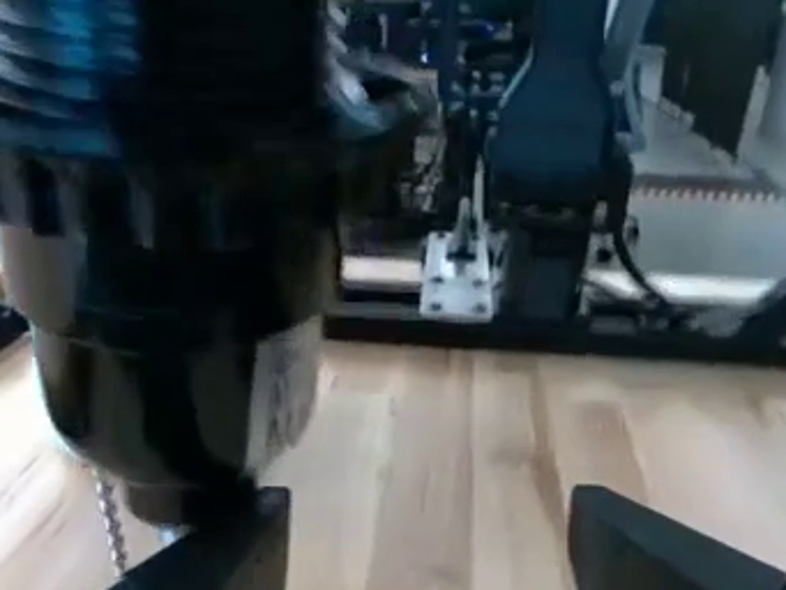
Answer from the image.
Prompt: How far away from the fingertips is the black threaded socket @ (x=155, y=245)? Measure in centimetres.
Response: The distance separating the black threaded socket @ (x=155, y=245) from the fingertips is 6.0 cm.

